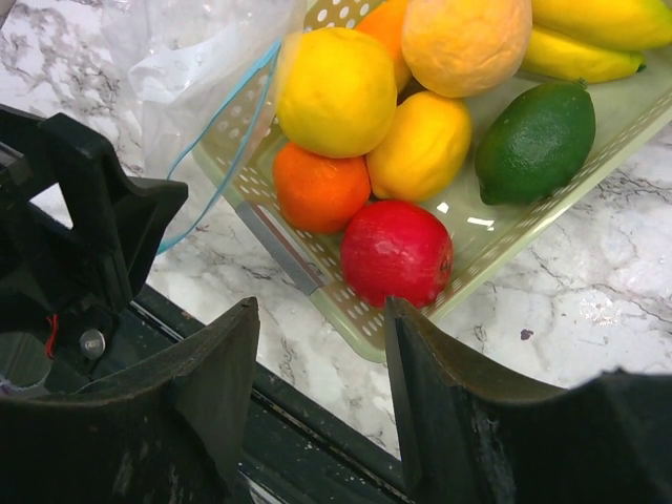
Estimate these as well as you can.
> If you cut the photo in half but wanted to keep the dark green fruit located at (538, 144), which half would you throw away, right or left?
Left
> Sweeping your gaze from the left side of the picture, which of the red apple located at (397, 247) or the dark green fruit located at (538, 144) would you notice later?
The dark green fruit
